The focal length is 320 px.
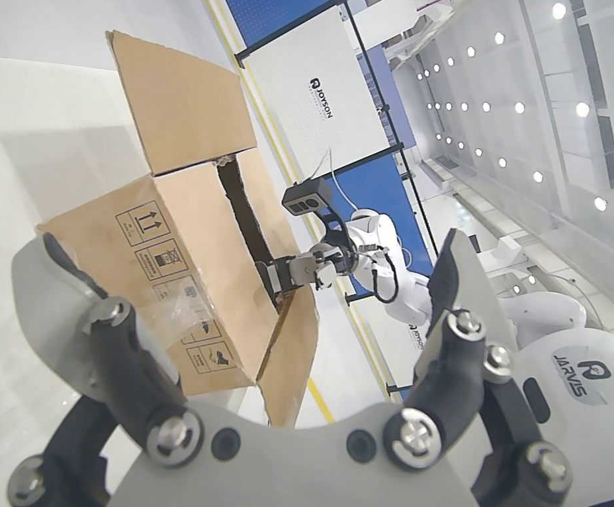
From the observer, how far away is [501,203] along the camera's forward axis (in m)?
6.846

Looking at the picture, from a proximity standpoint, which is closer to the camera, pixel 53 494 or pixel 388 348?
pixel 53 494

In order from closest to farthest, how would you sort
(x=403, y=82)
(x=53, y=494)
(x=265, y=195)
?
(x=53, y=494) → (x=265, y=195) → (x=403, y=82)

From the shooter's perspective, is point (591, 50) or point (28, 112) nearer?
point (28, 112)

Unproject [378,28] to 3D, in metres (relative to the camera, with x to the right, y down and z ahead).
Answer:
(1.207, -3.717, 4.884)

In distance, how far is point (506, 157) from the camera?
6.584 metres

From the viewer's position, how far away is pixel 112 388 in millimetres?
68

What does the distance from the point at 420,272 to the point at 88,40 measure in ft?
11.179

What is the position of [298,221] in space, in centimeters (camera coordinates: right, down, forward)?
(-9.2, -32.9, 321.6)

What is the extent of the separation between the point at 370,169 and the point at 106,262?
118.53 inches

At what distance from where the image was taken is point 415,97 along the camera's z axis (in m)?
6.777

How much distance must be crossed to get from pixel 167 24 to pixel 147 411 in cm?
249.3

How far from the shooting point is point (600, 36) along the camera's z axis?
3.735 meters

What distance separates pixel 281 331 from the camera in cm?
42.0

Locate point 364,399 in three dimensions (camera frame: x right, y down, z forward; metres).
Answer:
(0.579, 1.471, 3.363)

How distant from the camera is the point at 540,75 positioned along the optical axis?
4.895 meters

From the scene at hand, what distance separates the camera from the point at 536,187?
20.322 feet

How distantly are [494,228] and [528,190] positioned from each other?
104.5cm

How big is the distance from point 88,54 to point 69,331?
166.0 cm

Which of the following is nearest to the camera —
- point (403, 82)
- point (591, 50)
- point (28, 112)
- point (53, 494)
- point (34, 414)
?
point (53, 494)

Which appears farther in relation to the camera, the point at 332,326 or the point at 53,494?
the point at 332,326

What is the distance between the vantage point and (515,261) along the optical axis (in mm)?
6307

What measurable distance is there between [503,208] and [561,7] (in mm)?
3824
